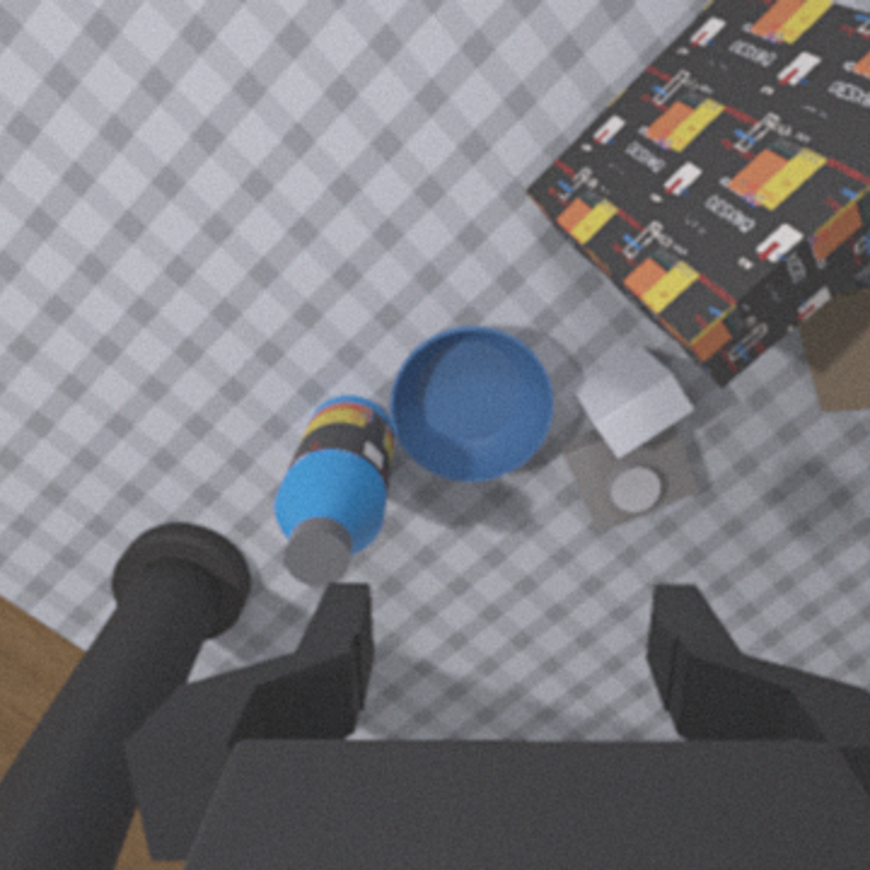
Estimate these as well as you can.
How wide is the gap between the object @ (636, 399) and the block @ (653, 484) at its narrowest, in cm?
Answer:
0.6
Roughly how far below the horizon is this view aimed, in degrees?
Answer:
68
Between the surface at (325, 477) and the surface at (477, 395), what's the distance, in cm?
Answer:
13.4
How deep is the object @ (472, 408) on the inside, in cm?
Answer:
3.0
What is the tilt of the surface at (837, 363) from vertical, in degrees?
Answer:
47
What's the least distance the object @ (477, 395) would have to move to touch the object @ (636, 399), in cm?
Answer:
2.0
